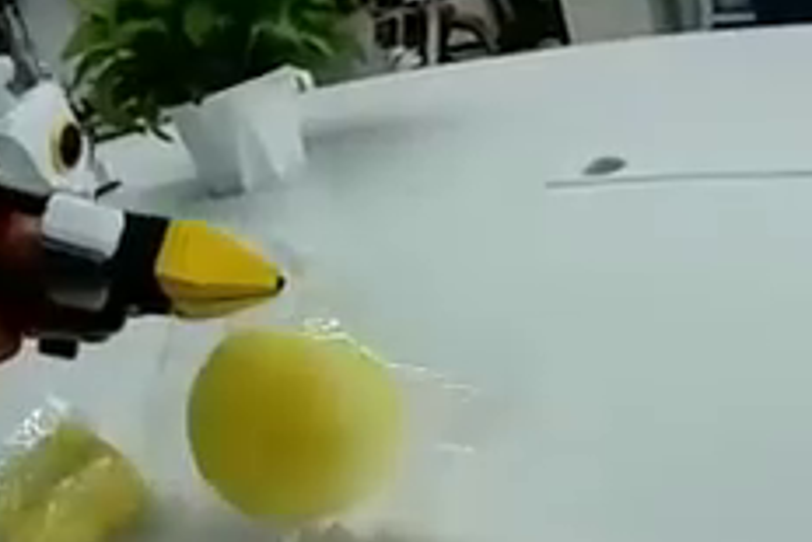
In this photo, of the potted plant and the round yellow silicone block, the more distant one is the potted plant.
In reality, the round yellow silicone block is 8.4 centimeters wide.
